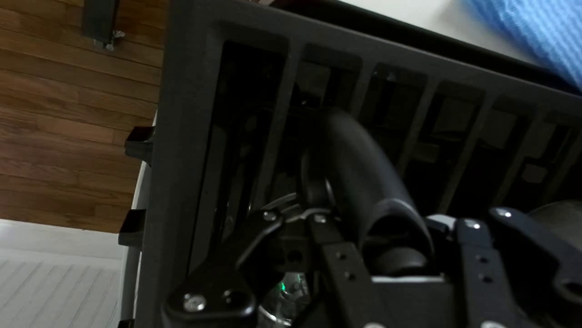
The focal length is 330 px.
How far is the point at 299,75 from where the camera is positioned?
23.2cm

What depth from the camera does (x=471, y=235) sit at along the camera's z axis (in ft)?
0.377

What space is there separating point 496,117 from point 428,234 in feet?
0.711

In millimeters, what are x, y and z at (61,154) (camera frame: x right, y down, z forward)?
(-786, -40, 1131)

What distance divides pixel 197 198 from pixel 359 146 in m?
0.140

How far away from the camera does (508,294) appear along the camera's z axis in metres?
0.079

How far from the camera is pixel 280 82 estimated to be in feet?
0.705

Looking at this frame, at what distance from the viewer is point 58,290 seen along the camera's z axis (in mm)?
987

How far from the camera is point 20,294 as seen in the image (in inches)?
36.85

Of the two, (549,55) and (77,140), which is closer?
(549,55)

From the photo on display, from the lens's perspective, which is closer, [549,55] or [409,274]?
[409,274]

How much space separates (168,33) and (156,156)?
7.8 cm

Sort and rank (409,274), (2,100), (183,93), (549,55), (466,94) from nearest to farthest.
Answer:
(409,274), (183,93), (466,94), (549,55), (2,100)

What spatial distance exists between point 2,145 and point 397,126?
4.351 ft

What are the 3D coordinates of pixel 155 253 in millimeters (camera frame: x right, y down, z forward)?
(-102, 64, 245)

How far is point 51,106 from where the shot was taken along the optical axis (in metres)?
1.068

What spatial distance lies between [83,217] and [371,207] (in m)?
1.378

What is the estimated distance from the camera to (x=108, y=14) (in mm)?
893

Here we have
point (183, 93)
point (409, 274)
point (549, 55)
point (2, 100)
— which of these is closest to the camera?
point (409, 274)

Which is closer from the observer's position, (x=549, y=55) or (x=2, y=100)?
(x=549, y=55)

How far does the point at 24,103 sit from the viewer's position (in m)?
1.053

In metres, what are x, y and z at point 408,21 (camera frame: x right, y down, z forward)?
(0.085, -0.108, 0.249)

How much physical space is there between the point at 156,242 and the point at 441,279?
209 mm
